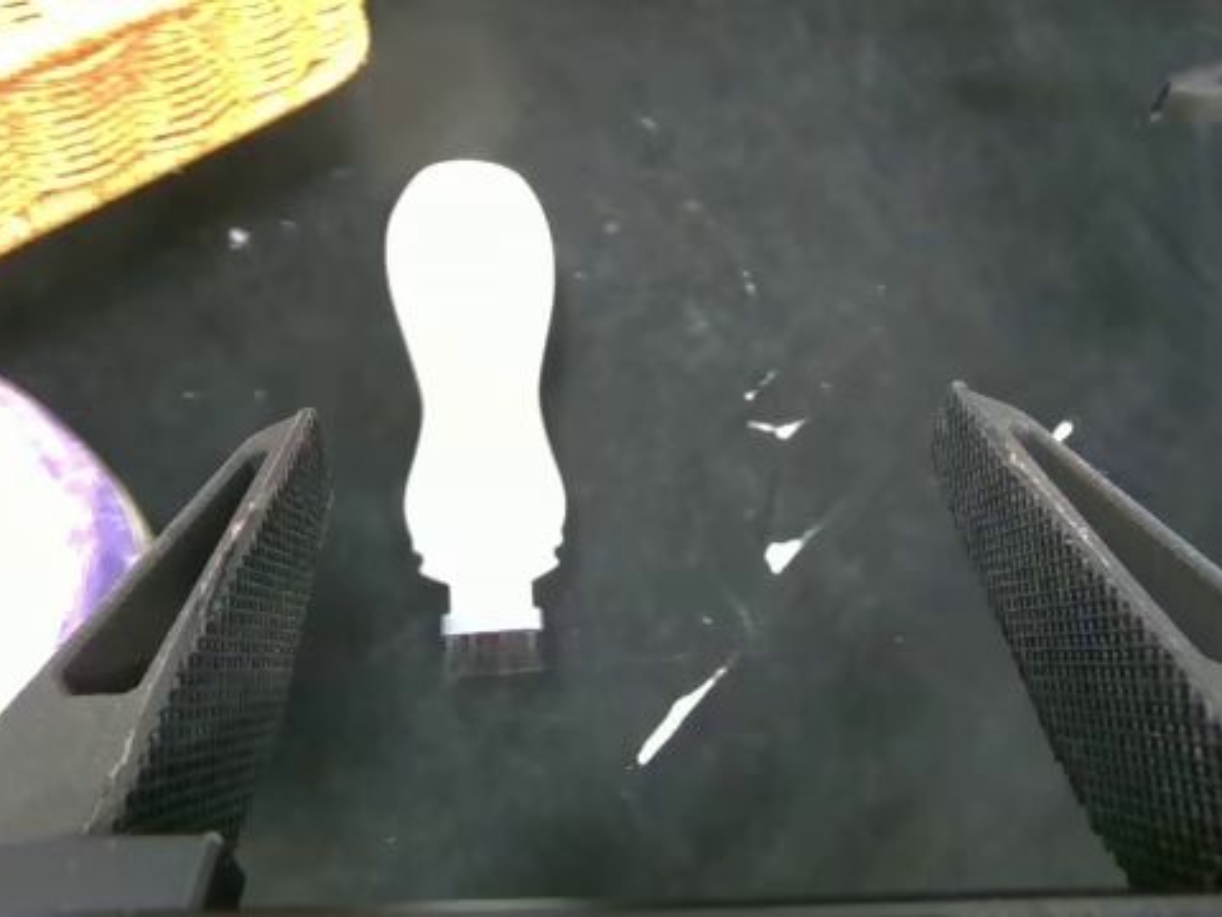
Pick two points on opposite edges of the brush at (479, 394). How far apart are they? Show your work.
Physical size ≈ 14.9 cm
Edges: (462, 160), (501, 673)
Size in pixels = √((501 - 462)² + (673 - 160)²) = 514 px
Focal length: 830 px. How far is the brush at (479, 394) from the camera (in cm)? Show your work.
Depth = focal length · physical size / size in pixels = 830 · 14.9 / 514 = 24.1 cm
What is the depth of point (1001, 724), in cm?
27.5
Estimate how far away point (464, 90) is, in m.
0.283
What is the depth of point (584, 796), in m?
0.225
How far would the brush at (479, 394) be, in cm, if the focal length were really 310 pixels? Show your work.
Depth = focal length · physical size / size in pixels = 310 · 14.9 / 514 = 9.0 cm
